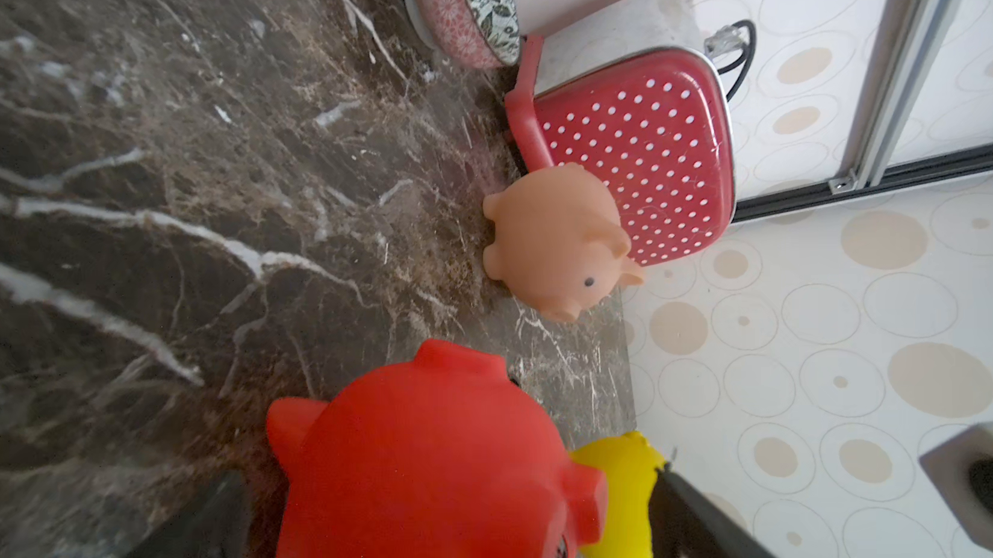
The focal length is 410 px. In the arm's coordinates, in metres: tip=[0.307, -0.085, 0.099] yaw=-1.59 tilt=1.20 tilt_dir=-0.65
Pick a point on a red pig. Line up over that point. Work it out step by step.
Red pig: pixel (426, 485)
Where the gripper would land: (375, 488)
Error right in the picture ≈ 0.007 m
Error up in the picture ≈ 0.001 m
Picture right, in the arm's axes = (cos(yaw), sin(yaw)) = (cos(-1.59), sin(-1.59)) = (-0.019, -1.000)
Picture up, in the arm's axes = (-sin(yaw), cos(yaw)) = (1.000, -0.019)
Move = error right · picture right + error up · picture up = 0.007 · (-0.019, -1.000) + 0.001 · (1.000, -0.019) = (0.001, -0.007) m
New position = tip + move = (0.307, -0.085) + (0.001, -0.007) = (0.308, -0.092) m
Distance to move = √(0.001² + (-0.007)²) = 0.007 m
Lined up to begin with (within 0.02 m)? 0.007 < 0.02, so yes
